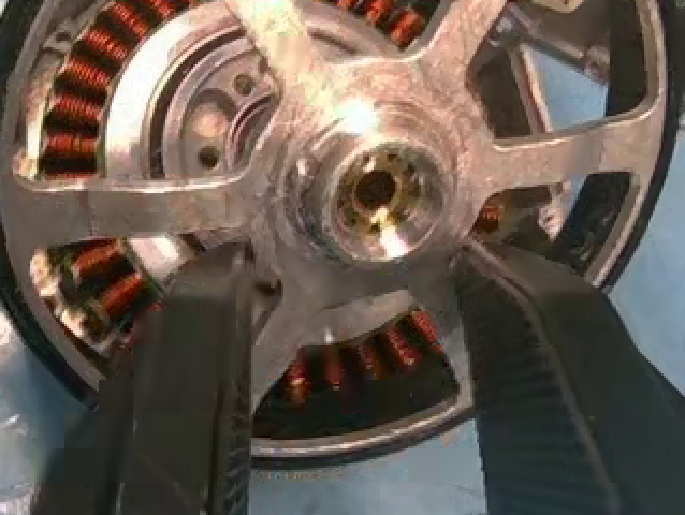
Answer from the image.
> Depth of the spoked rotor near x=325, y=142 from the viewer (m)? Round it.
0.09 m from the camera.
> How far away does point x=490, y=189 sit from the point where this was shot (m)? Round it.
That's 0.10 m.
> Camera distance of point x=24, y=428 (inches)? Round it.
Estimated at 6 in.
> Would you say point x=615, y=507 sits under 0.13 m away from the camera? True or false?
true
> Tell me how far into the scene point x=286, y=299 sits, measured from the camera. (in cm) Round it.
10 cm.
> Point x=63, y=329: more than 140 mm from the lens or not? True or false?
false
